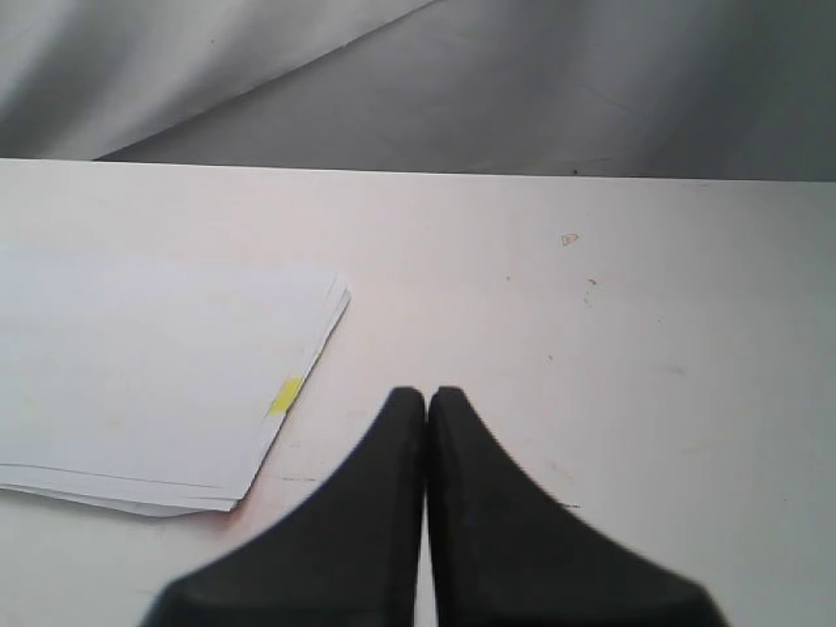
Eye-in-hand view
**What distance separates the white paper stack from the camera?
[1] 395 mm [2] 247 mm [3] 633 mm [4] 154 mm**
[1]

